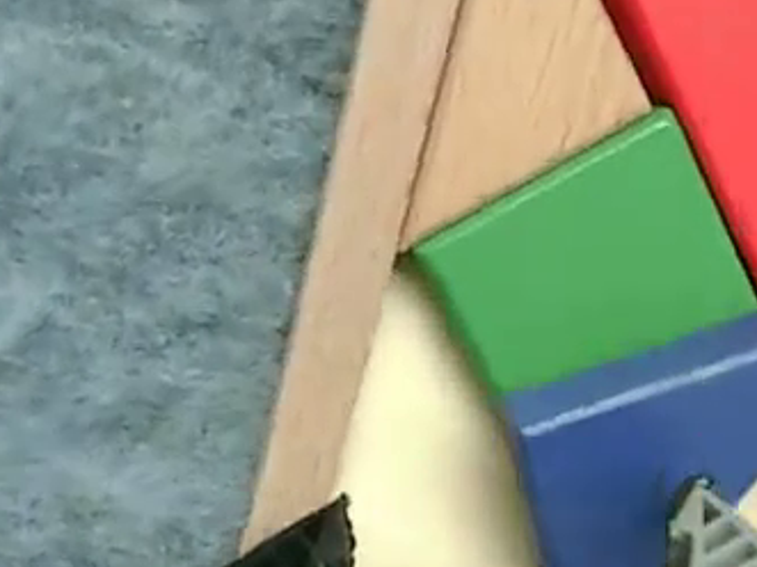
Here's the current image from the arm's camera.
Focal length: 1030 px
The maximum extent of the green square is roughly 36 mm.
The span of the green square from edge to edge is 25 mm.
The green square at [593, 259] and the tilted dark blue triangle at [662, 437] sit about 24 mm from each other.
